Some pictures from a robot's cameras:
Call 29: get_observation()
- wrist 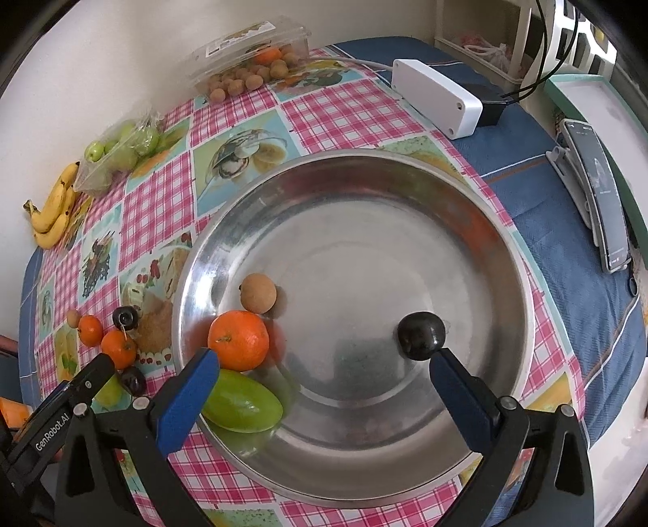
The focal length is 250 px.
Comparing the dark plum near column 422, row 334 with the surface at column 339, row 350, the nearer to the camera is the dark plum near column 422, row 334.
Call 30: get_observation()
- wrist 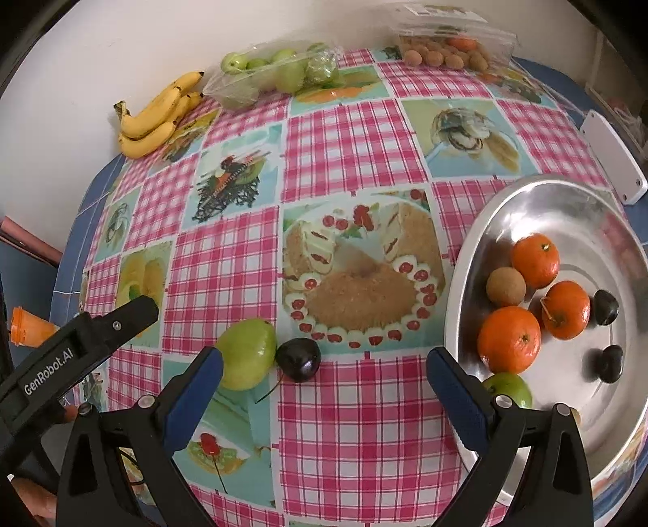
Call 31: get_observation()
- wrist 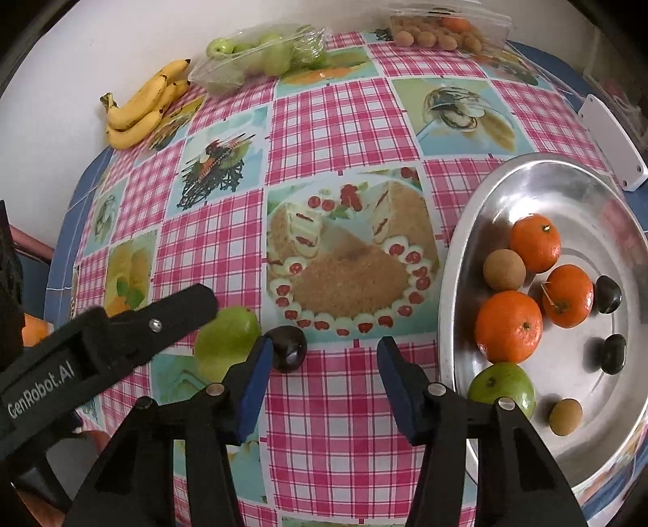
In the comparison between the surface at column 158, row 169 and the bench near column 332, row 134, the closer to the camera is the bench near column 332, row 134.
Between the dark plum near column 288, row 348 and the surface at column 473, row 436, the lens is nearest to the surface at column 473, row 436.
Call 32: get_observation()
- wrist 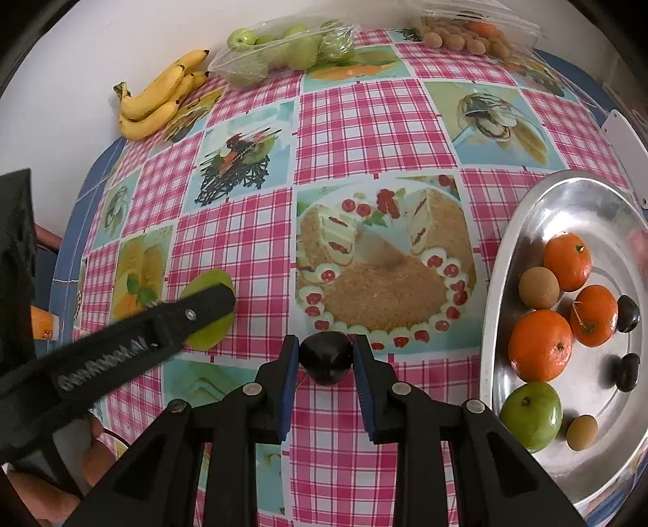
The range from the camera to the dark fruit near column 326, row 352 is 11.2 centimetres.
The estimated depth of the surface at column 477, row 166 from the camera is 14.4 centimetres.
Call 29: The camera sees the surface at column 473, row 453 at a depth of 9.3 centimetres.
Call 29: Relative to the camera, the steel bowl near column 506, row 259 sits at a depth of 12.6 centimetres.
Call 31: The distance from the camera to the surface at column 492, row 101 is 15.7 centimetres.
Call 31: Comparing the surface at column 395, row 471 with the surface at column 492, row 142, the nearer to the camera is the surface at column 395, row 471.
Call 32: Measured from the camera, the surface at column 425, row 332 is 13.1 centimetres away.
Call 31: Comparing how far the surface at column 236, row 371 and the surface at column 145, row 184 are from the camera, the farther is the surface at column 145, row 184.
